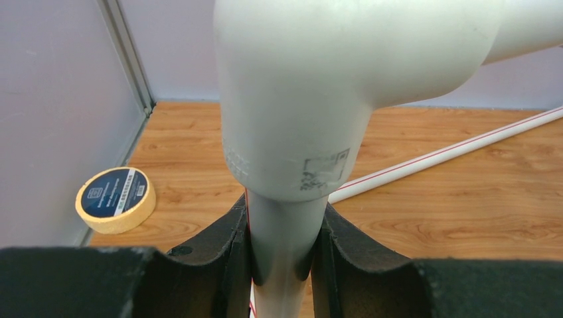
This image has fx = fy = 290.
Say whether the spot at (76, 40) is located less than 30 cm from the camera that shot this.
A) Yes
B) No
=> B
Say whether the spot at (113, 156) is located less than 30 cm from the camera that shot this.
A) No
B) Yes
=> A
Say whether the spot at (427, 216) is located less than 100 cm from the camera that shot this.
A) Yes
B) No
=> A
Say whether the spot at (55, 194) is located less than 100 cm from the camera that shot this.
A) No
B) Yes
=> B
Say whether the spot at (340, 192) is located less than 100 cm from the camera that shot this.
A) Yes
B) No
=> A
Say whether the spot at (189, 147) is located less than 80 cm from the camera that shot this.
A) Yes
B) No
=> A
